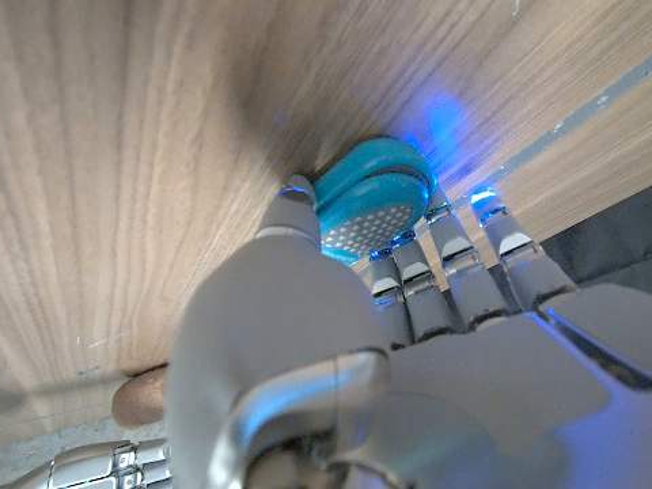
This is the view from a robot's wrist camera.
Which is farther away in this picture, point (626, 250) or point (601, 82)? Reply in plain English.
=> It would be point (626, 250).
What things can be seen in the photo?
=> A robotic hand, a teal object with light dots, a wooden surface, a brown rounded object and part of another robotic hand are in view.
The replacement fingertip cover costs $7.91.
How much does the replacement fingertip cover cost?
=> The replacement fingertip cover costs $7.91.
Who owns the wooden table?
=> Can't tell from the photo
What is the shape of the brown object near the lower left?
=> Rounded
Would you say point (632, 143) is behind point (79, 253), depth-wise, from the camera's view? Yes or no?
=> Yes
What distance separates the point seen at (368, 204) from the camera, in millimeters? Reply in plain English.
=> I'd say 125mm.
